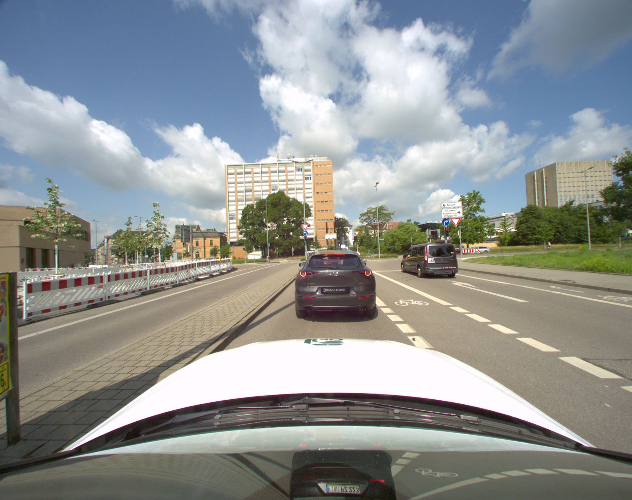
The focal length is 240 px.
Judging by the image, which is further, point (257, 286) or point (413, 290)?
point (257, 286)

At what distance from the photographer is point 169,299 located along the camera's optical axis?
28.1 ft

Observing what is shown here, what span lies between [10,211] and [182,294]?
31.0 meters

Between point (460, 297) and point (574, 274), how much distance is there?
26.1 feet

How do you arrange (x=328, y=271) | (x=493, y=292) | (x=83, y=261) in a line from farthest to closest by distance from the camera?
1. (x=83, y=261)
2. (x=493, y=292)
3. (x=328, y=271)

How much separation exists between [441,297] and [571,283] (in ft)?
19.9

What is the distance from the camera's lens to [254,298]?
23.3 ft

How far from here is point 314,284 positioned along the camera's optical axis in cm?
487

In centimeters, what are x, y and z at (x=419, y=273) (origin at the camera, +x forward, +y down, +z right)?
(1266, 131, 528)

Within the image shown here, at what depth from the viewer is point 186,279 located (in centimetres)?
1362

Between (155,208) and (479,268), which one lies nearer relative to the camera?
(479,268)

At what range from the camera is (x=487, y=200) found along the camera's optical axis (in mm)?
57182

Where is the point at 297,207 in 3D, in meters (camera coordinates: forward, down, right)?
(69.82, -12.05, -6.71)

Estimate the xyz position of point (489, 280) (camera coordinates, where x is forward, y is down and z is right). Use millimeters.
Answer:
(10814, 1436, 7757)

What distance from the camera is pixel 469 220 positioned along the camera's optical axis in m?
55.5

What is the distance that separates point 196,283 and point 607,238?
85.7 m

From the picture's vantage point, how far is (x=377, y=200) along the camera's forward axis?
130 ft

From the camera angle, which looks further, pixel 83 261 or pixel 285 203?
pixel 285 203

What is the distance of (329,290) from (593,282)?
34.8ft

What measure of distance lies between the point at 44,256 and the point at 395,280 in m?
33.3

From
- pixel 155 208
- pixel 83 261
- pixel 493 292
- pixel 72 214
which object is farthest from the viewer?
pixel 83 261

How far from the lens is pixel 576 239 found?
2431 inches

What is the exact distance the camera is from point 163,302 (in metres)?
7.99
